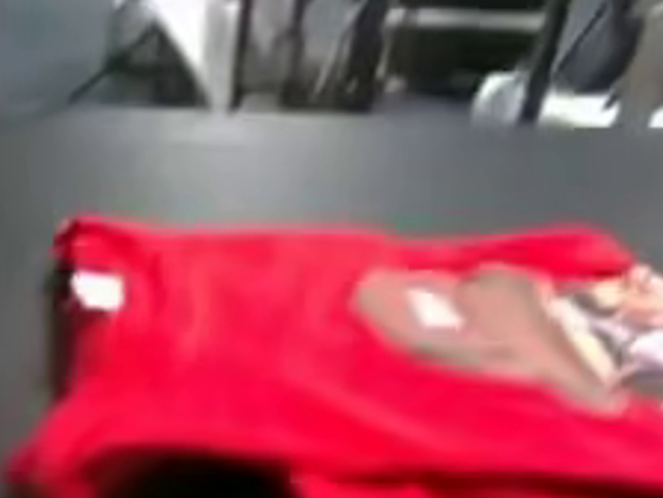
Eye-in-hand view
Looking through the camera, the spot at pixel (575, 271) is about 49.2 centimeters away.
Comparing the shirt at (427, 383) with the spot at pixel (510, 250), the object at greater depth is the spot at pixel (510, 250).
The distance from the camera to the spot at pixel (66, 297) is 43.5 centimeters.
From the lens, the spot at pixel (208, 102) is about 332.7 centimeters away.
The camera sees the spot at pixel (623, 143) at a depth of 81.1 centimeters.
